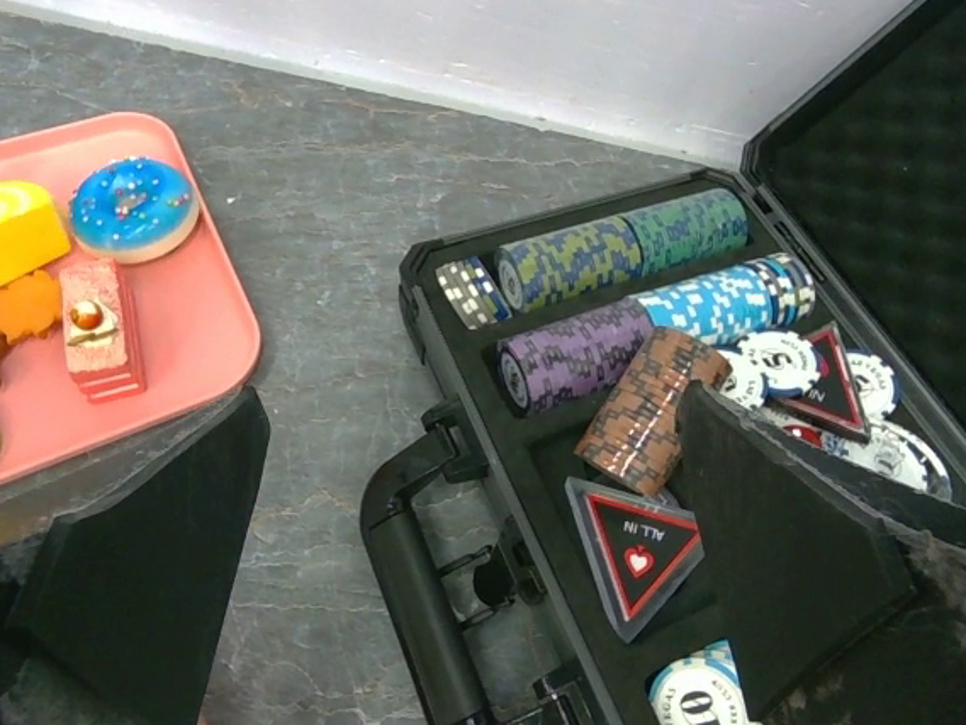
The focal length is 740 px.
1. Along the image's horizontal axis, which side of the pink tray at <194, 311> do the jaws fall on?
right
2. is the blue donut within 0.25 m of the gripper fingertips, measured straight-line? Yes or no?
no
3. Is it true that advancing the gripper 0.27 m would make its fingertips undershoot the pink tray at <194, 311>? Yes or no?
no
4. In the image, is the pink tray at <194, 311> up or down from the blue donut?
down
